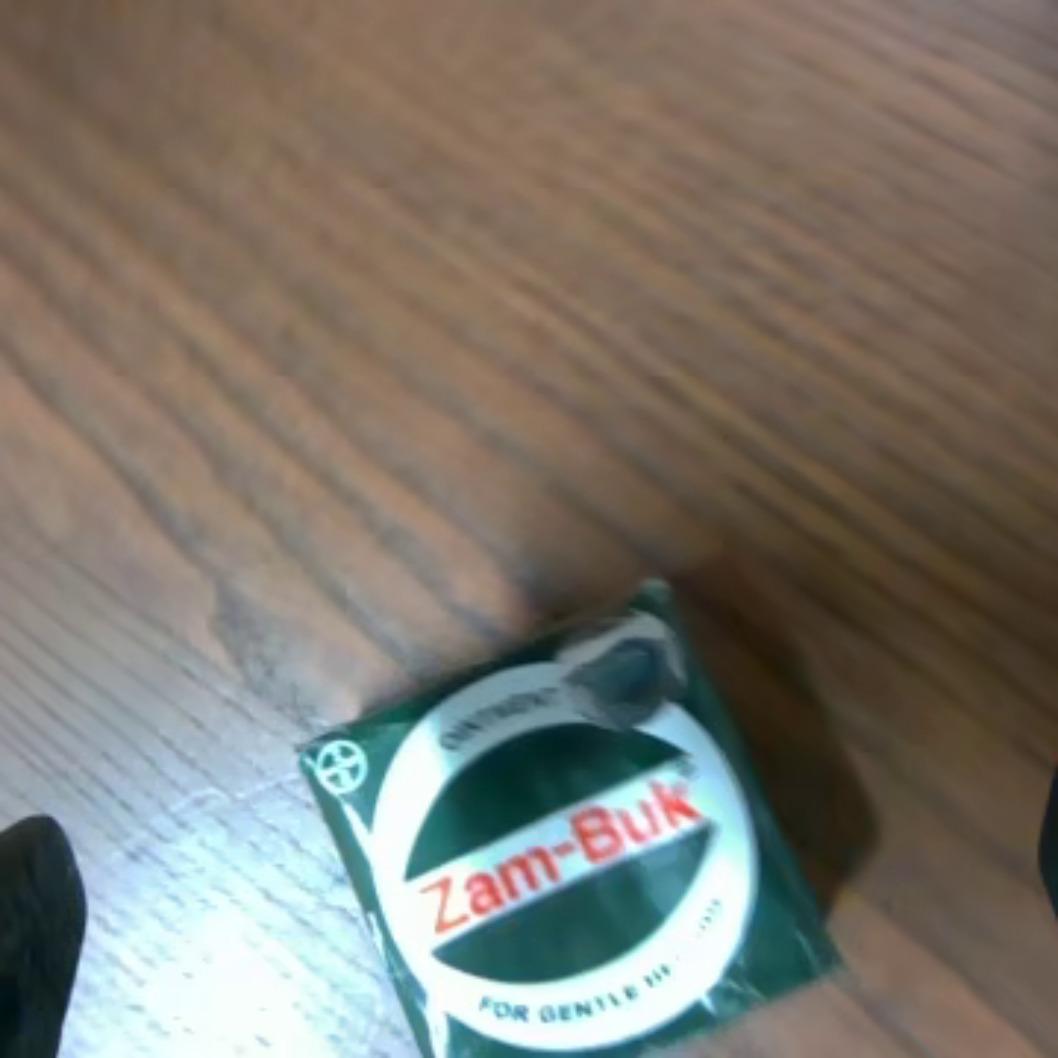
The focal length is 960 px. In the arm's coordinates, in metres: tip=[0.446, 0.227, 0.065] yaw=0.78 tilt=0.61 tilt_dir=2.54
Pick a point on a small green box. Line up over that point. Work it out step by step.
Small green box: pixel (583, 894)
Spot straight below the gripper: (565, 816)
Offset right in the picture: about 0.003 m
Offset up in the picture: about -0.011 m
Picture right, in the arm's axes = (cos(yaw), sin(yaw)) = (cos(0.78), sin(0.78)) = (0.711, 0.703)
Picture up, in the arm's axes = (-sin(yaw), cos(yaw)) = (-0.703, 0.711)
Move = offset right * picture right + offset up * picture up = 0.003 * (0.711, 0.703) + (-0.011) * (-0.703, 0.711) = (0.010, -0.006) m
Goal = tip + move = (0.446, 0.227) + (0.010, -0.006) = (0.456, 0.221) m
Length of the move = sqrt(0.010^2 + (-0.006)^2) = 0.012 m
Lined up before the move (within 0.02 m)? 0.012 < 0.02, so yes
